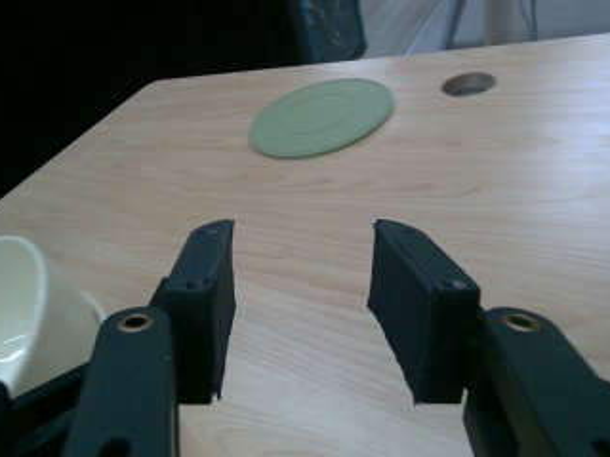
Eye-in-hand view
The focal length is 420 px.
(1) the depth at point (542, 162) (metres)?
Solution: I'd say 0.316 metres.
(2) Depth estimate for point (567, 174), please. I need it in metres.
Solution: About 0.301 metres from the camera.
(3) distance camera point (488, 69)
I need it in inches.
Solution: Roughly 17.2 inches.
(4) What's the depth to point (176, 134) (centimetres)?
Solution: The depth is 53.5 centimetres.
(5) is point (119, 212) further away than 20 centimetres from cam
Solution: yes
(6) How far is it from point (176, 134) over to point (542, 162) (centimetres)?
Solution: About 41.4 centimetres, straight-line.
